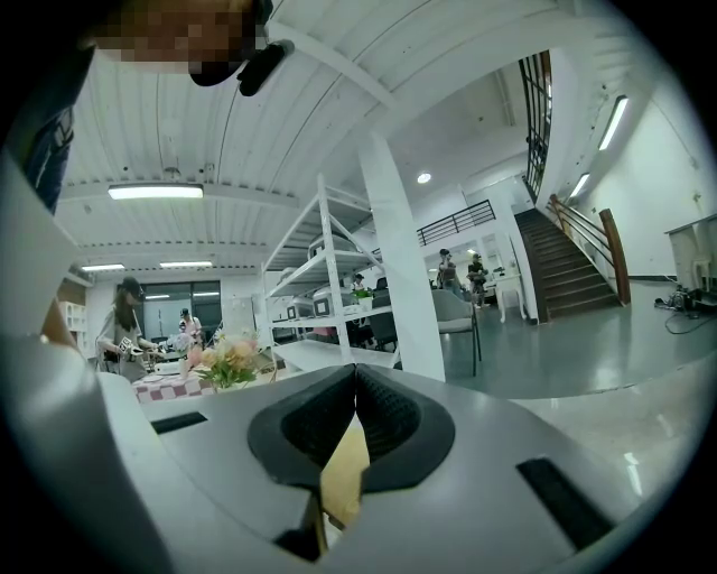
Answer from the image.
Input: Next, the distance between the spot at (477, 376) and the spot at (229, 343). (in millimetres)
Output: 1668
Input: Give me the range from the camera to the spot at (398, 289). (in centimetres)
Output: 117.7
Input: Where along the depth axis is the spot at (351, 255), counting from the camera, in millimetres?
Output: 1150
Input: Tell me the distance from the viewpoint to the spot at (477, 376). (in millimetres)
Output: 1150
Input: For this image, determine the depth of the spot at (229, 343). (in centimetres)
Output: 30.9
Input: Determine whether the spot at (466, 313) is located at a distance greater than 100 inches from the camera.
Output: Nope.
